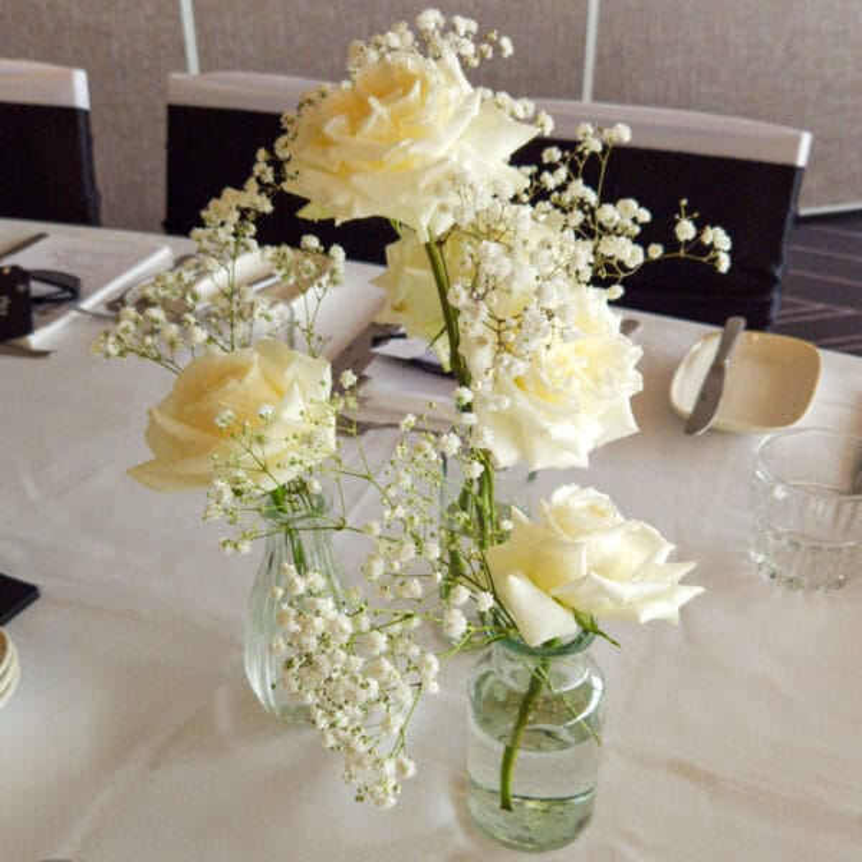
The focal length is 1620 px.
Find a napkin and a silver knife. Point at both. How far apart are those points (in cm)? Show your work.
Napkin: pixel (405, 394), depth: about 122.2 cm
Silver knife: pixel (714, 379), depth: about 123.4 cm
Offset across the image: about 23.5 cm
Depth offset = 123.4 - 122.2 = 1.2 cm
Distance = sqrt(offset across the image^2 + depth offset^2) = sqrt(23.5^2 + 1.2^2) = 23.5 cm
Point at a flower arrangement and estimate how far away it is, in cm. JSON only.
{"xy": [497, 355], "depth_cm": 80.1}
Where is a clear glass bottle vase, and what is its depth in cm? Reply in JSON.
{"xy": [270, 595], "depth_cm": 95.0}
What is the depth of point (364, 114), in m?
0.813
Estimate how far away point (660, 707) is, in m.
0.990
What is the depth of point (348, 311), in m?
1.376
